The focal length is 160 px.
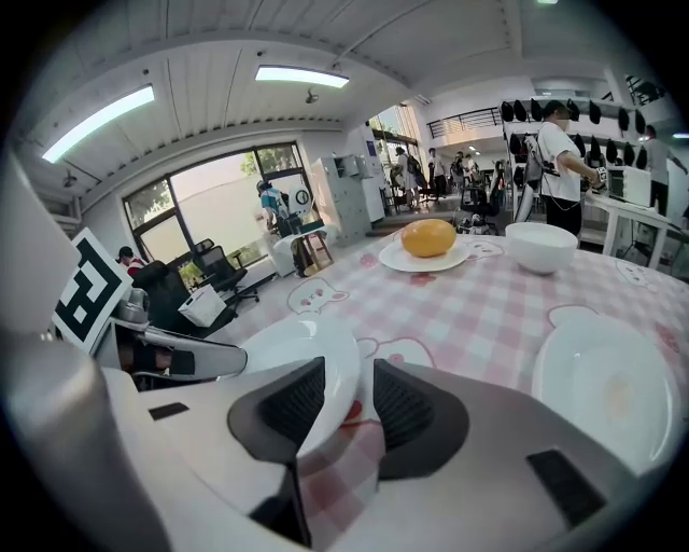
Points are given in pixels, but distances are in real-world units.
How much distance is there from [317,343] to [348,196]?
3599 mm

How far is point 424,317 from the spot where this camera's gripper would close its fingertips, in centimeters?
10.0

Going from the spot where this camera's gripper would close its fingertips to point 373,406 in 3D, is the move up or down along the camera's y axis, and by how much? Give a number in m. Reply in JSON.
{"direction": "down", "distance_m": 0.035}

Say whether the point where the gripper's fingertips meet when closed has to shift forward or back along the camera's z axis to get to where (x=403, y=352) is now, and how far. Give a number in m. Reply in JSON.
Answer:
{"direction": "forward", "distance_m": 0.023}

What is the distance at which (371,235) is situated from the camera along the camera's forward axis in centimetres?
361.2

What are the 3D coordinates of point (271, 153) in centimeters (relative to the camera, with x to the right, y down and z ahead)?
(-157.7, -260.0, 267.0)

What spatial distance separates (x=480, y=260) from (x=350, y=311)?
215 mm

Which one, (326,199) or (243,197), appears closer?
(243,197)

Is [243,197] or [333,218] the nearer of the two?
[243,197]

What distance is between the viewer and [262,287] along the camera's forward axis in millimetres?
2637

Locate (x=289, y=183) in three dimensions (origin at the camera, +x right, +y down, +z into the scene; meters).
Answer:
(-1.251, -2.025, 3.023)

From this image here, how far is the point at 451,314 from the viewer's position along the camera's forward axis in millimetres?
147

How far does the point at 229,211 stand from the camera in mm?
2427

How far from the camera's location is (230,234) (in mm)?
2511

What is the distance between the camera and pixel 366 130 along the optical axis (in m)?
3.38

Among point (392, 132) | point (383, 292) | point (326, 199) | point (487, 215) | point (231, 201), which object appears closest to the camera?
point (383, 292)

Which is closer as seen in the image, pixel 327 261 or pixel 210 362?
pixel 210 362

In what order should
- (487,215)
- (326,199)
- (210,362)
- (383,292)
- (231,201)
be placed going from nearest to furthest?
(210,362) < (383,292) < (487,215) < (231,201) < (326,199)

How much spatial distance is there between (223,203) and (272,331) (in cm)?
336.4

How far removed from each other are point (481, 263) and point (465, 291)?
81 mm

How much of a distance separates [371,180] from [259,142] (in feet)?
8.60

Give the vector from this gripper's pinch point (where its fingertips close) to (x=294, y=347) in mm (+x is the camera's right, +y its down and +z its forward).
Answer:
(-51, 20, 57)

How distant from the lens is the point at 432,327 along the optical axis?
14.2cm

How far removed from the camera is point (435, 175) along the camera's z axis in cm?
367.8

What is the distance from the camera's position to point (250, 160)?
245.4 cm

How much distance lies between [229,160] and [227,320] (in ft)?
10.15

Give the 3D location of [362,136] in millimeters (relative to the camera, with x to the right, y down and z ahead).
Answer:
(349, -3668, 3355)
